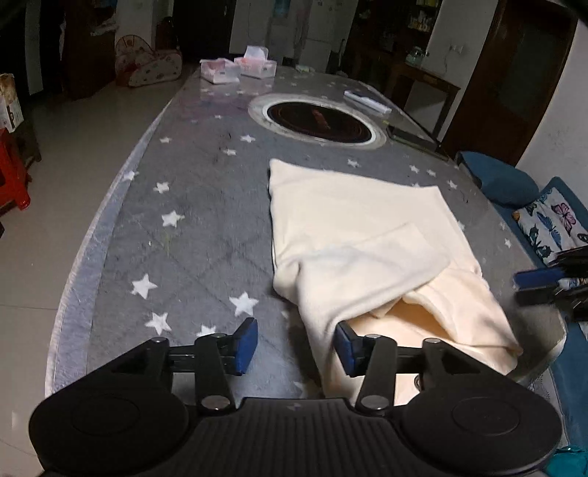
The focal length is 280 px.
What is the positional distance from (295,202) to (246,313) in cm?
15.3

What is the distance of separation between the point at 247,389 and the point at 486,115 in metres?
2.697

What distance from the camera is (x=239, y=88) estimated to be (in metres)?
0.628

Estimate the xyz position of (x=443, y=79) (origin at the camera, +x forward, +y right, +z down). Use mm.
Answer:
(1843, 1363, -1658)

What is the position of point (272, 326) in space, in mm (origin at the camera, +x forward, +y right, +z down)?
(222, -19, 56)

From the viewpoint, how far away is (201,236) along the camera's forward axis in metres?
0.269

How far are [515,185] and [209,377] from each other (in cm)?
165.4

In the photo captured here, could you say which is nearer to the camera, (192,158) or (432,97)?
(192,158)

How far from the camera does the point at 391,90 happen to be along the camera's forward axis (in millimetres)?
1897

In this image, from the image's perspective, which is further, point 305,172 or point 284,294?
point 305,172

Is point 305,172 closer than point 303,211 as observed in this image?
No

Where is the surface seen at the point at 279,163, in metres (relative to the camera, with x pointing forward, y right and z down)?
(0.358, -0.021, -0.129)

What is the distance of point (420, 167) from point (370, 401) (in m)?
0.541

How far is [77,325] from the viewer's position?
0.179 meters

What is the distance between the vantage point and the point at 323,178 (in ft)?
1.200

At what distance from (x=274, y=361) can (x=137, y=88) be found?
3.568 m

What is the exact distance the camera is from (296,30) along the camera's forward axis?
10.933 feet

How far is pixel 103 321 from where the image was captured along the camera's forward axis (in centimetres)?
18.8

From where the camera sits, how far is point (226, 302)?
228 mm

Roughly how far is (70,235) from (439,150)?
154.1cm

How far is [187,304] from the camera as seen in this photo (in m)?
0.219

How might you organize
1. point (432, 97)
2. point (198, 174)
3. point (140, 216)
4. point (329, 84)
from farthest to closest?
1. point (432, 97)
2. point (329, 84)
3. point (198, 174)
4. point (140, 216)

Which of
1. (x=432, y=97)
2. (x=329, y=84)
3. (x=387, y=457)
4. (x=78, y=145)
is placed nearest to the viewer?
(x=387, y=457)
